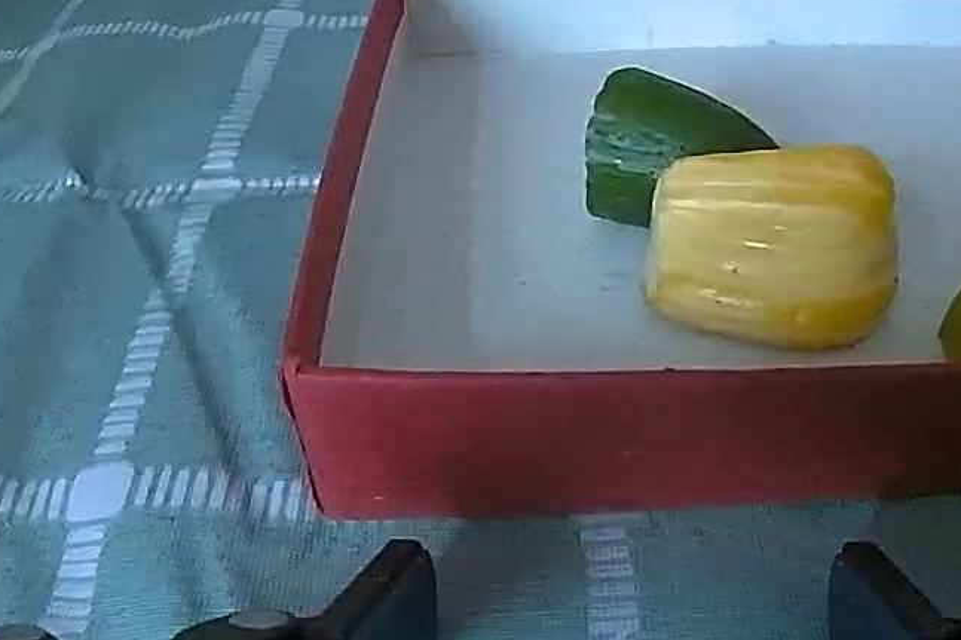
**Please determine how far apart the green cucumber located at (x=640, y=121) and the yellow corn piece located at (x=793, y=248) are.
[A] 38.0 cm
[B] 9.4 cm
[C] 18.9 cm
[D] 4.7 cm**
[D]

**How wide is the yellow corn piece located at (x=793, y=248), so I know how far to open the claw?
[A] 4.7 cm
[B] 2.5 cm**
[A]

